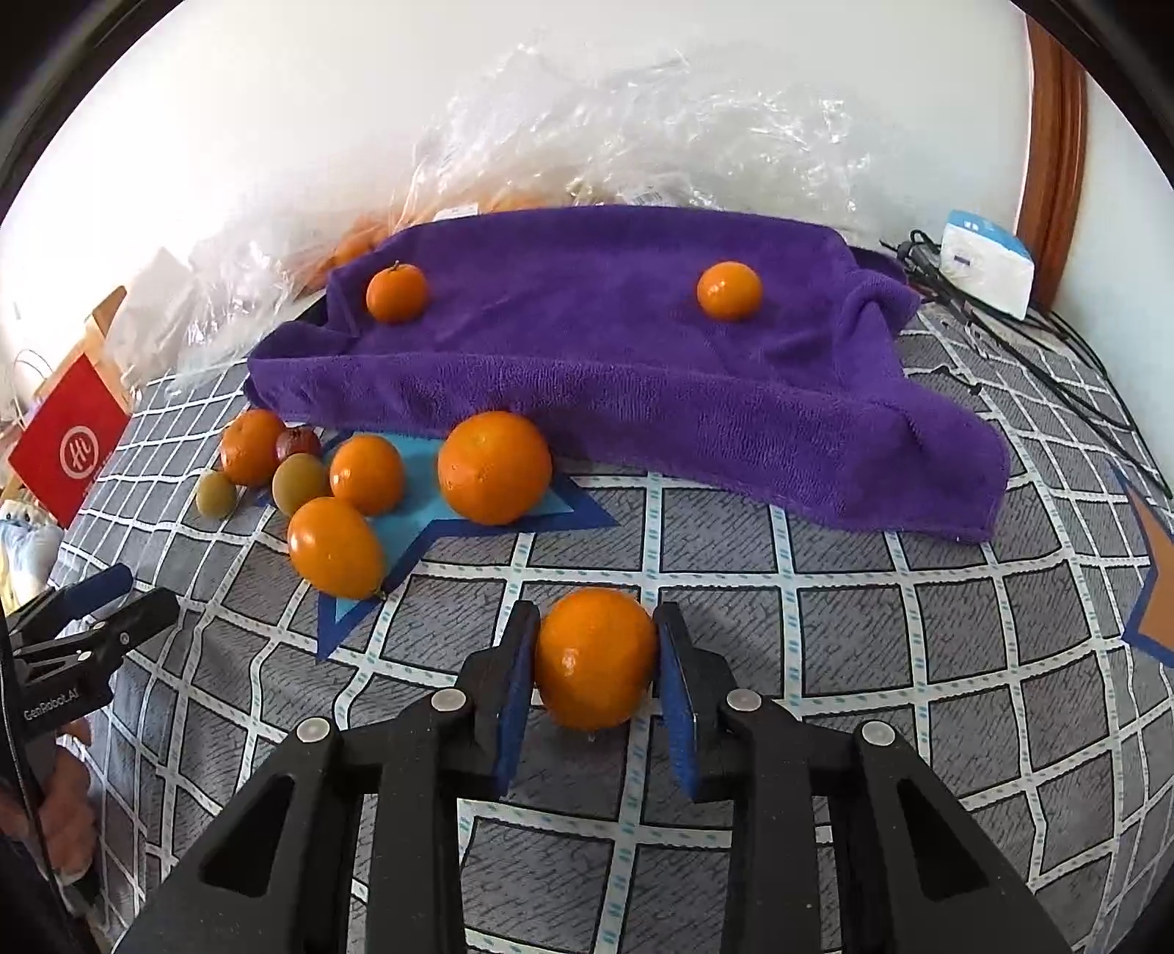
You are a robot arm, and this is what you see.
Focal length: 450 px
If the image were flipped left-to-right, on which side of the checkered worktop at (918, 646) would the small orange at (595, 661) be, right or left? Right
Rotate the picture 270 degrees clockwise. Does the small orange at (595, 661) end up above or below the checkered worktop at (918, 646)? Below
